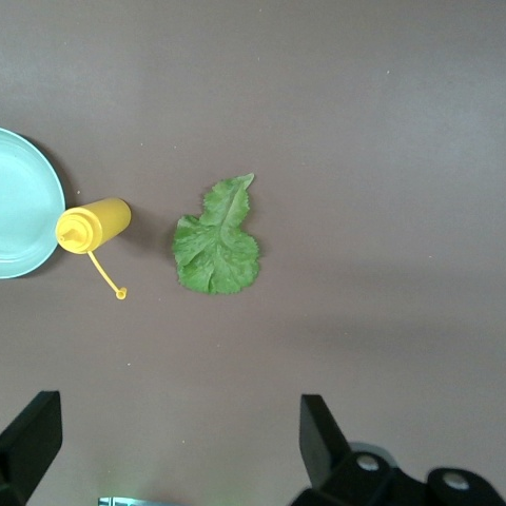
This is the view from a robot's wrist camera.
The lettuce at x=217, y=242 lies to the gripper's right.
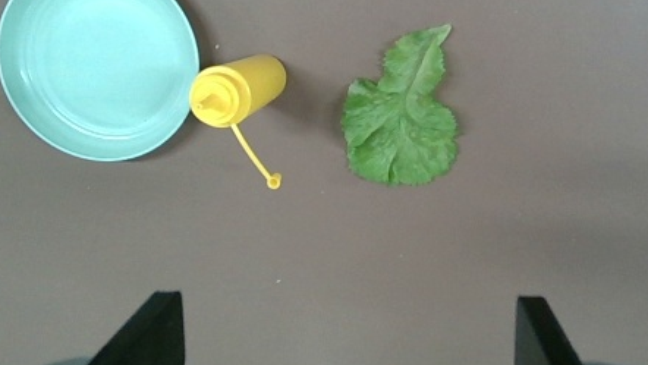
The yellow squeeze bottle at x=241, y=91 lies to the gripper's left.
